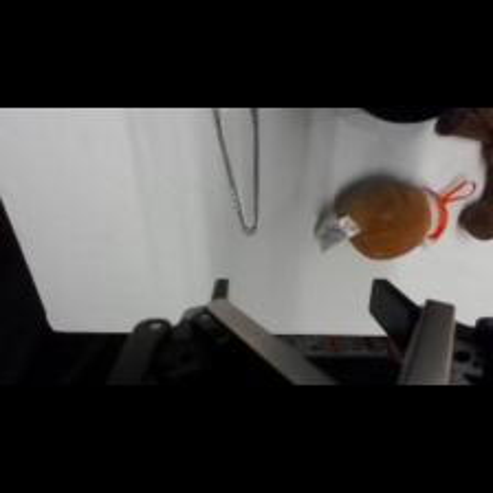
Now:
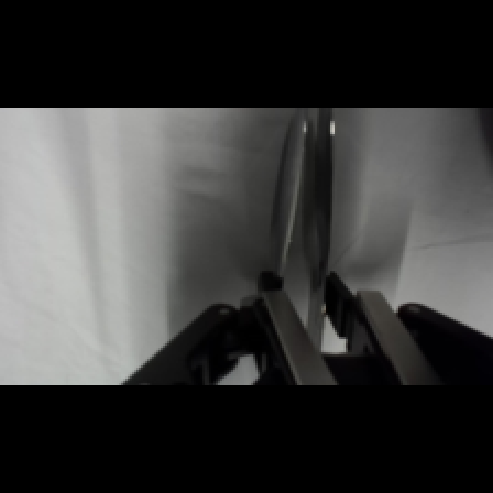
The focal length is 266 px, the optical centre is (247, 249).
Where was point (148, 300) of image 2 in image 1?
[186, 159]
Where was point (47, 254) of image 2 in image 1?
[141, 138]
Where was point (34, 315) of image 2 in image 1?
[137, 170]
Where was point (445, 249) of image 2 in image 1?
[319, 124]
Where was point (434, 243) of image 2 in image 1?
[313, 120]
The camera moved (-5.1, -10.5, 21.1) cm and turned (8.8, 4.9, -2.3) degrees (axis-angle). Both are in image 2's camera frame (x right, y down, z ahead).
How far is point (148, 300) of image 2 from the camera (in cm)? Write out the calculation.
In image 1: (186, 159)
Lens distortion: small
With the camera's turn undone = (186, 159) rotated by (-8.8, -4.9, 2.3) degrees = (167, 198)
Shift in y = 198 − 300 = -102 px
Pixels from centre = 198 − 249 = -51 px
Depth = (focal length × move down − pixels from centre × move ahead) ÷ shift = (266 × (-10.5) − (-51) × 21.1) ÷ (-102) = (-2793 − (-1076.1)) ÷ (-102) = -1716.9 ÷ (-102) = 16.8 cm
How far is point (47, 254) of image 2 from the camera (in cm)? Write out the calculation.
In image 1: (141, 138)
Lens distortion: small
With the camera's turn undone = (141, 138) rotated by (-8.8, -4.9, 2.3) degrees = (124, 176)
Shift in y = 176 − 254 = -78 px
Pixels from centre = 176 − 249 = -73 px
Depth = (focal length × move down − pixels from centre × move ahead) ÷ shift = (266 × (-10.5) − (-73) × 21.1) ÷ (-78) = (-2793 − (-1540.3)) ÷ (-78) = -1252.7 ÷ (-78) = 16.1 cm
